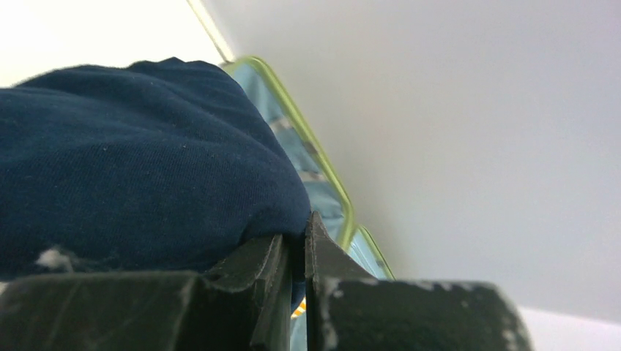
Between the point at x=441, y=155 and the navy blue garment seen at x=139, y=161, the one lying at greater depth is the point at x=441, y=155.
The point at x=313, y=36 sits 50.7 centimeters from the camera.
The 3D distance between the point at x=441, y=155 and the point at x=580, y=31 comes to 25.7 centimeters.
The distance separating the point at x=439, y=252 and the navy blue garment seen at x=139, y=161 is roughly 81.8 centimeters.
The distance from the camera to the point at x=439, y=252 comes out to 79.7 centimeters.
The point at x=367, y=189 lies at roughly 72.0 centimeters from the camera.
